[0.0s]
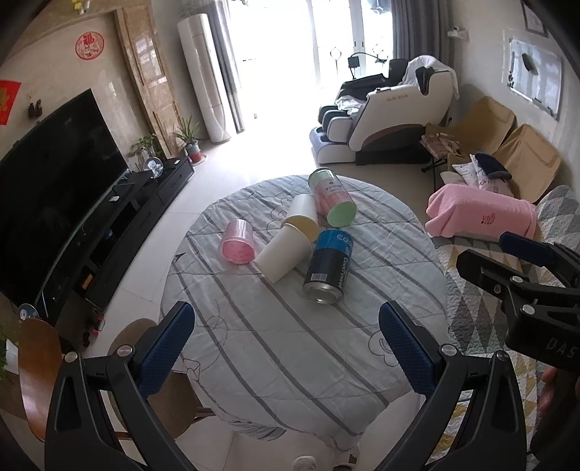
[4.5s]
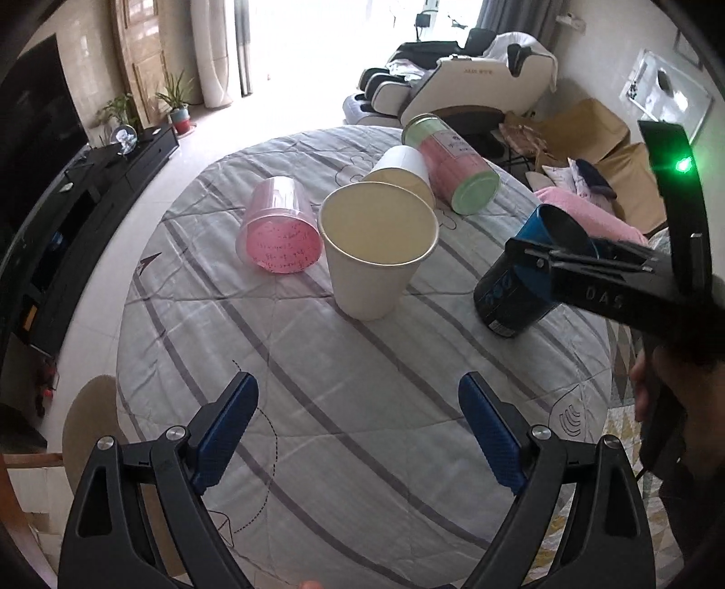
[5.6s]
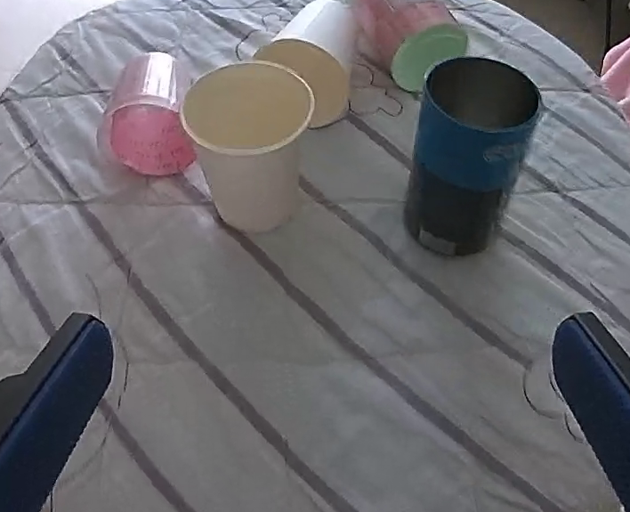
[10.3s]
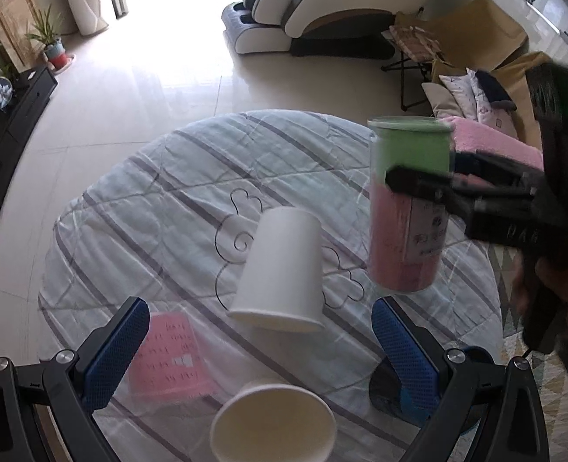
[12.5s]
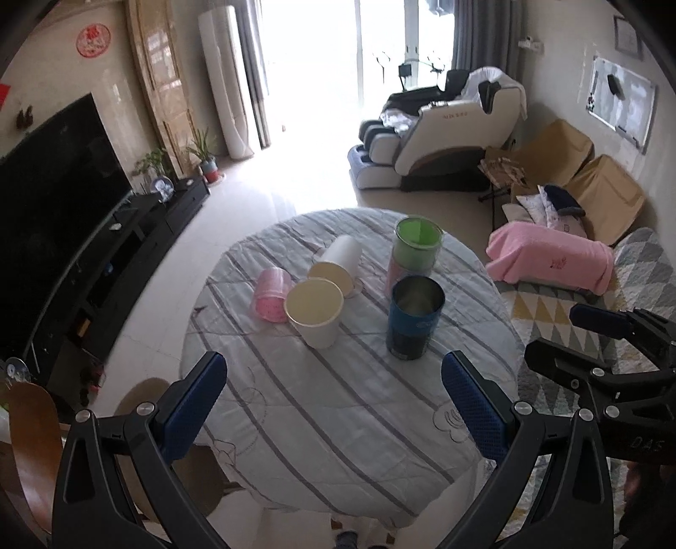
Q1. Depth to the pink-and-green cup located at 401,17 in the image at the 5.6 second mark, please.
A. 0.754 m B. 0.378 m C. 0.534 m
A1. B

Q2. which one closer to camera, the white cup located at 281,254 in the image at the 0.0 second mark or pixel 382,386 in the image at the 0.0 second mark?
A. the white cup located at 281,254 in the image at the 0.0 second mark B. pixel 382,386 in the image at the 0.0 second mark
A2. B

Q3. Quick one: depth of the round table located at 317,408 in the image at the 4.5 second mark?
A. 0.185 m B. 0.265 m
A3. A

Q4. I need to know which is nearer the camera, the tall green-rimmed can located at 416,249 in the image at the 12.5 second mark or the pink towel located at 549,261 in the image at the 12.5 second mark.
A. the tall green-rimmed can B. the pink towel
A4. A

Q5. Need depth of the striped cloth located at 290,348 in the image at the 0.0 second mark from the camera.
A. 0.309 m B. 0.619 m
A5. A

